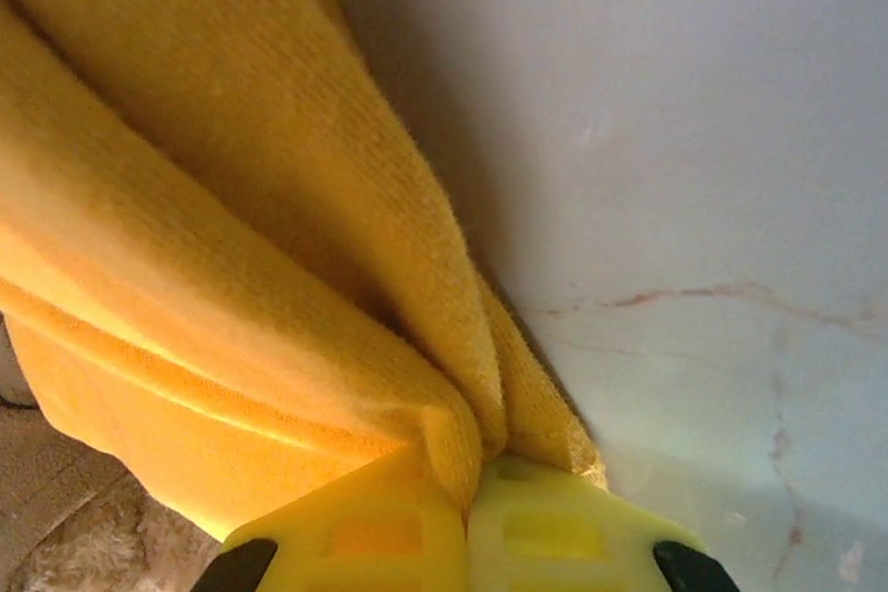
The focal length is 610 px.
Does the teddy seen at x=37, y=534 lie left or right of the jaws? left
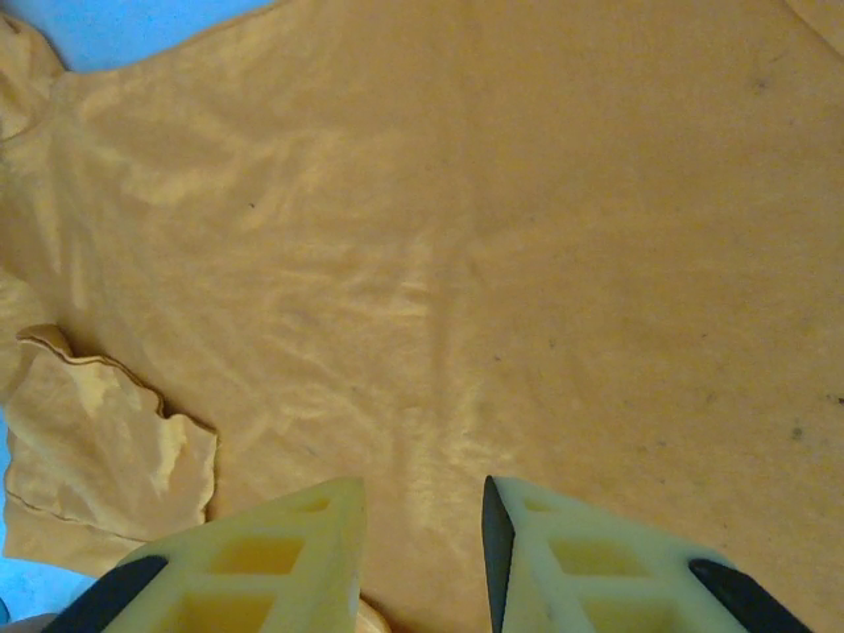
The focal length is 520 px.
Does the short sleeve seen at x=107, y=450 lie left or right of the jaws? left
